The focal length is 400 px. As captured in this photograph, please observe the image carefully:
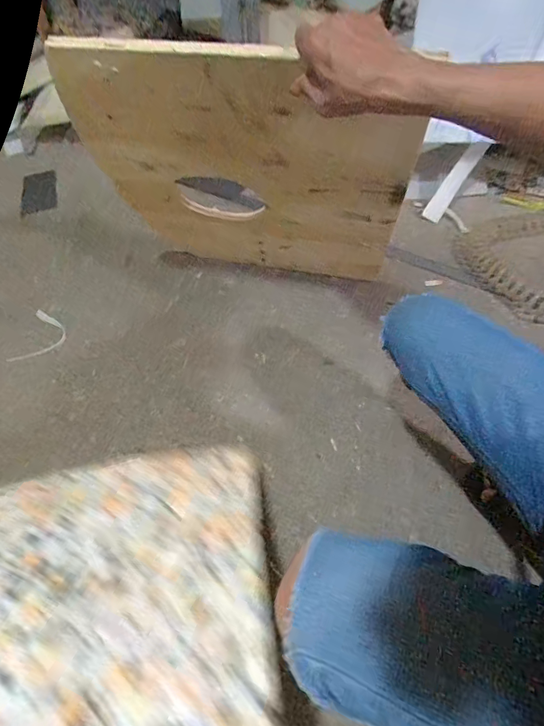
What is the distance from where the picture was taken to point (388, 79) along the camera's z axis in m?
0.372

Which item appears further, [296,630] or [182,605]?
[182,605]

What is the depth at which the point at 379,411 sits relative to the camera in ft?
2.622

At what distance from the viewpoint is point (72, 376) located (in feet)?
2.870

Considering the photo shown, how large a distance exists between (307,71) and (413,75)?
112 millimetres

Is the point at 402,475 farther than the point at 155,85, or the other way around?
the point at 402,475

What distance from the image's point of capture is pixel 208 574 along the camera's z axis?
48.6cm

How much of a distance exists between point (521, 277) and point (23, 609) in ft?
3.717

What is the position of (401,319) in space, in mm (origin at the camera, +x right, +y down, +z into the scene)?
(179, -60, 554)

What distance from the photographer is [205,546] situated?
52.3 centimetres

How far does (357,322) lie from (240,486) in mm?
470

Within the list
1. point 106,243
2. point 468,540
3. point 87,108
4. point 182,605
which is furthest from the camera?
point 106,243

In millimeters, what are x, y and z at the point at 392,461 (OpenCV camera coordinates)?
(227, 185, 754)

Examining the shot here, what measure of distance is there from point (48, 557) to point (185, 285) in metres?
0.644

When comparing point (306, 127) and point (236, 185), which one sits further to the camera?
point (236, 185)

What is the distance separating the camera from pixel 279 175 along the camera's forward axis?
2.099ft

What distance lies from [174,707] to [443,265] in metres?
0.971

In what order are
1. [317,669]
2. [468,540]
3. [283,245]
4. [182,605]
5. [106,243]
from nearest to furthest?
[317,669] → [182,605] → [468,540] → [283,245] → [106,243]

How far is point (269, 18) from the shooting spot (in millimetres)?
1086

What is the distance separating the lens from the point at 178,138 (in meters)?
0.598

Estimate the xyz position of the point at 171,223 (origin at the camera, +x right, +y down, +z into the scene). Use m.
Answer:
(-0.219, -0.303, 0.871)

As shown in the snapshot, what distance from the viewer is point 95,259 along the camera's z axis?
104.3 centimetres

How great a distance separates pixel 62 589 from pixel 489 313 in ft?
3.164
